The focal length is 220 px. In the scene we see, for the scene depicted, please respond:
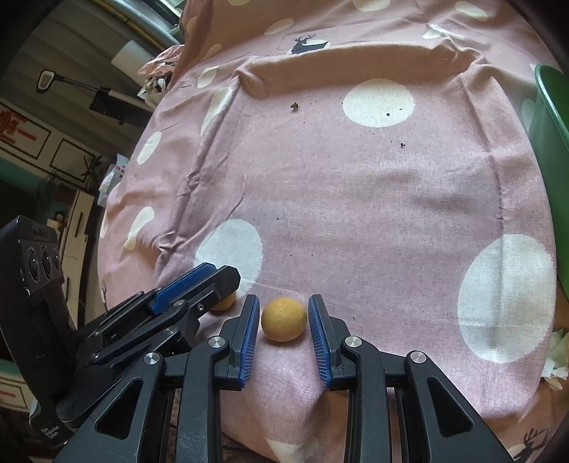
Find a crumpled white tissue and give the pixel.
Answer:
(558, 353)

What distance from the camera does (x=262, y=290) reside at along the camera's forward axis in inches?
5.96

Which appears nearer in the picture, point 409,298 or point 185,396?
point 185,396

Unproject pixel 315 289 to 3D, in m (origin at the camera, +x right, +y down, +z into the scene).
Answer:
(0.020, 0.028, 0.136)

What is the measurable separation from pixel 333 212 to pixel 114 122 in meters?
2.001

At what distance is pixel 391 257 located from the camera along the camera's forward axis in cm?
11.9

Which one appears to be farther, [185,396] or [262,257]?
[262,257]

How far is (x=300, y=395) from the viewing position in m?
0.085

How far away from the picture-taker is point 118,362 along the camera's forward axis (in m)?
0.064

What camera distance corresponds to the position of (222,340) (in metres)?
0.078

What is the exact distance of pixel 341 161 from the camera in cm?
15.3

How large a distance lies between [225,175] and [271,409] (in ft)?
0.627

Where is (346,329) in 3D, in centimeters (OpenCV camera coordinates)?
(2.7, 3.7, 8.8)

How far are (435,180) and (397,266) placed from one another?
0.210 feet

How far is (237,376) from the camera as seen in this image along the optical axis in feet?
0.213

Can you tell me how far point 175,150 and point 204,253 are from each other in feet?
0.600

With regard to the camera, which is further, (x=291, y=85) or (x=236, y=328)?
(x=291, y=85)

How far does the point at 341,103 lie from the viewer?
0.168 meters
